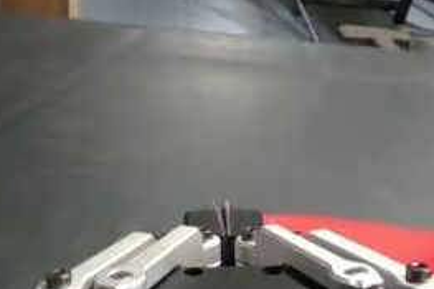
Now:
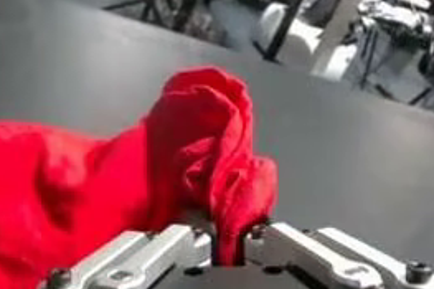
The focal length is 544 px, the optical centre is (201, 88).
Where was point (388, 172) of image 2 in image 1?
out of view
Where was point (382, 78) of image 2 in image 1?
out of view
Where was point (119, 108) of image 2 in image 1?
out of view
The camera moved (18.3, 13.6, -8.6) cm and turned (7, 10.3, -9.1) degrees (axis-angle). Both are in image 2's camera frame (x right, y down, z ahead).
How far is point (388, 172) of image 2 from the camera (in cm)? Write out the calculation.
In image 1: out of view, so can't triangulate
Depth ≈ 54.5 cm
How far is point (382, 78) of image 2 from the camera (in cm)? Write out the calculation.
In image 1: out of view, so can't triangulate
Depth ≈ 352.2 cm
